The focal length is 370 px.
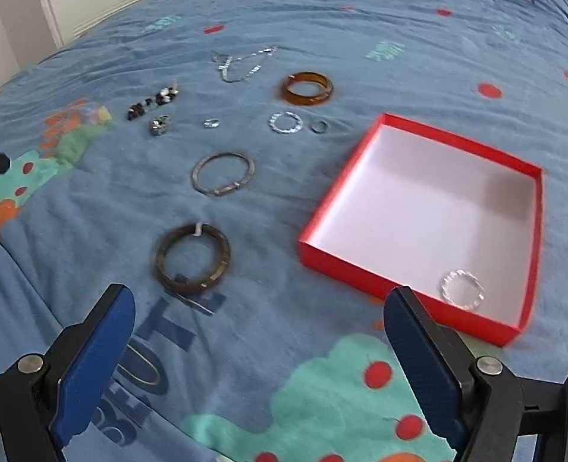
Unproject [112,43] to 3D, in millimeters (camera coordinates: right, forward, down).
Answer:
(-403, 715, -437)

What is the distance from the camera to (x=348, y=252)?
33.9cm

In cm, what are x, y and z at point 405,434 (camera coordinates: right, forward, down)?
(9.0, 22.9, 15.1)

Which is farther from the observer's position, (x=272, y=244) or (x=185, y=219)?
(x=185, y=219)

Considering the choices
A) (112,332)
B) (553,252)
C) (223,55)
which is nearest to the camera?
(112,332)

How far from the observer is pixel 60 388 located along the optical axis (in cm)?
6.4

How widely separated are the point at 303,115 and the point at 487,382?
43.6 cm

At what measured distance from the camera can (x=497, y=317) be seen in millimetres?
279

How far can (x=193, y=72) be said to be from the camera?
22.05 inches

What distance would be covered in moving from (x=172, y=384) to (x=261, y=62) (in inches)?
19.64

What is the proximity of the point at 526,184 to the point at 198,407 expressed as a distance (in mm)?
400

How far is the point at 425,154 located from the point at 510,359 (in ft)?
0.826

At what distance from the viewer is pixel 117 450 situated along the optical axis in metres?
0.246

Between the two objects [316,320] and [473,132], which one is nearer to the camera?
[316,320]

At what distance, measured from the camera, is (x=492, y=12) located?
0.773 m

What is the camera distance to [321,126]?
0.448 m

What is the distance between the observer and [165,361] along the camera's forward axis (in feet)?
0.957

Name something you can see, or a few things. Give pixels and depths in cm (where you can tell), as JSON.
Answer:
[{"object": "dark brown bangle", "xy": [193, 259]}, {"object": "red box", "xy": [371, 274], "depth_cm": 28.8}, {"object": "amber bangle", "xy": [308, 90]}, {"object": "silver bangle", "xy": [221, 171]}, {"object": "blue bedspread", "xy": [311, 381], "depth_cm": 26.6}, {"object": "clear bracelet", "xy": [462, 290]}]
